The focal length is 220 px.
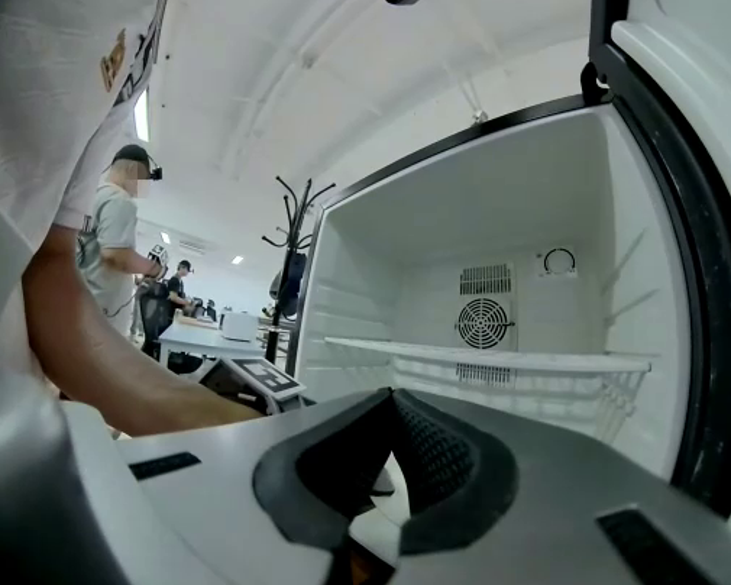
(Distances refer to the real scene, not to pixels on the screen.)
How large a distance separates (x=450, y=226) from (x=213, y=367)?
348 millimetres

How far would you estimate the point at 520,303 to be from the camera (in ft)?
0.967

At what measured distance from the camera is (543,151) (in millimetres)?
147

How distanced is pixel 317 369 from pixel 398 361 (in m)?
0.174

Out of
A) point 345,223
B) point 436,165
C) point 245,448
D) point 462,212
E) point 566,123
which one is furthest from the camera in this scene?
point 345,223

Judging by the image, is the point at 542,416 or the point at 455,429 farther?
the point at 542,416

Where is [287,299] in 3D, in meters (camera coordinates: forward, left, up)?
(0.801, 0.291, -0.026)

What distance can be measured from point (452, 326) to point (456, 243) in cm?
15.0

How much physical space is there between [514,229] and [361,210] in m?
0.241

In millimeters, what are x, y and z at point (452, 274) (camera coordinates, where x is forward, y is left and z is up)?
(393, -165, 33)

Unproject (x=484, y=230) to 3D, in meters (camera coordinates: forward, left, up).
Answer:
(0.308, -0.188, 0.097)

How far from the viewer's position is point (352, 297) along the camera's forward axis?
14.90 inches

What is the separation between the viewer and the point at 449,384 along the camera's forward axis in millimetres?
353

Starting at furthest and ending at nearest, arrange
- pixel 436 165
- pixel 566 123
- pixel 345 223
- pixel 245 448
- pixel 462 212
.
pixel 345 223, pixel 462 212, pixel 436 165, pixel 566 123, pixel 245 448

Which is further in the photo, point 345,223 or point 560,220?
point 345,223

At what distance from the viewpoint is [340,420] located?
0.076 meters

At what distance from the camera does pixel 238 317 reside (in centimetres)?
148.1

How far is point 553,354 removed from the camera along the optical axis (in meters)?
0.246

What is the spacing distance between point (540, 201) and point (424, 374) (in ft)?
1.114

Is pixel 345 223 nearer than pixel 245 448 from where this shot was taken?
No

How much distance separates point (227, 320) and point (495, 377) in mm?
1632

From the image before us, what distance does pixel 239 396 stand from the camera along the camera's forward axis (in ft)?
0.543

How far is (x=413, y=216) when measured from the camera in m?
0.312
